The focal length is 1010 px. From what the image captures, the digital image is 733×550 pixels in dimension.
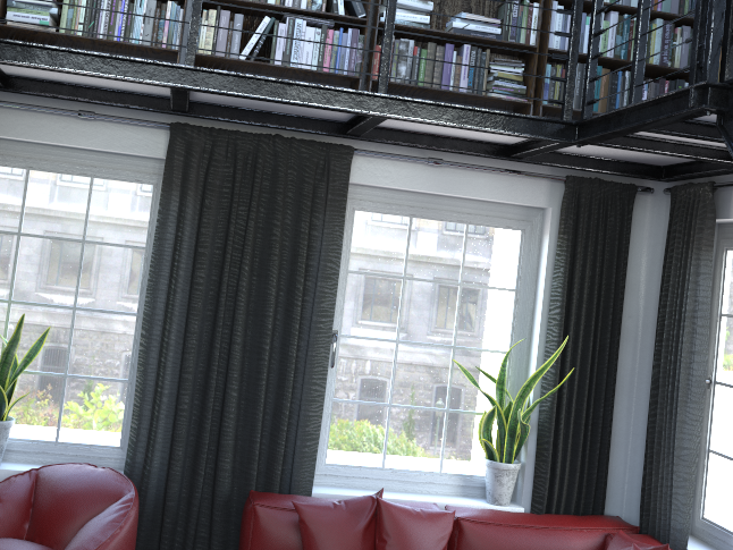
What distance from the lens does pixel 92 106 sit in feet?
16.4

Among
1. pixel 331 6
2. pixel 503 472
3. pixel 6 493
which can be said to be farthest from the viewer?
pixel 503 472

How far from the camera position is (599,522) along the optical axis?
17.1 feet

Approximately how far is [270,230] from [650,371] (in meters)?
2.23

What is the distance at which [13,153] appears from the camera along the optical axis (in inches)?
199

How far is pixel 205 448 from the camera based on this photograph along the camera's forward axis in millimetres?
5016

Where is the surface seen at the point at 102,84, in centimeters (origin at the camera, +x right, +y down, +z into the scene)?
(-128, -92, 482)

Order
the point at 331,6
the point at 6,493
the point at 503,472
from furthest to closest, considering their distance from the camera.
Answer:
the point at 503,472 > the point at 331,6 > the point at 6,493

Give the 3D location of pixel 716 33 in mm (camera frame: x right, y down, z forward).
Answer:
(1190, -821, 3369)

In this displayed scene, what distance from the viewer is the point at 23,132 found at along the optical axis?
16.2ft

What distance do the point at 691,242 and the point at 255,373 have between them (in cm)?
227

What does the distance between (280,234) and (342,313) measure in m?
0.60

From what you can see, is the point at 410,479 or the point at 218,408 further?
the point at 410,479

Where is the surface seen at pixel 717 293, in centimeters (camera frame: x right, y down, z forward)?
(180, 9, 518)

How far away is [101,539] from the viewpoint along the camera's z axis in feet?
14.0

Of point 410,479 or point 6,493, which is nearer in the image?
point 6,493

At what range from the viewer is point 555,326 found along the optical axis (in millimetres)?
5370

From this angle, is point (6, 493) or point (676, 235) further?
point (676, 235)

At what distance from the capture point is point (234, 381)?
5036mm

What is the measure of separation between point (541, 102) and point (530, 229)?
0.77 meters

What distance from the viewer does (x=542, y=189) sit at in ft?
17.8

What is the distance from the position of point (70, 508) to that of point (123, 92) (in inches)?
78.4

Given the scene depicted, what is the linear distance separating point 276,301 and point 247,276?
192 millimetres
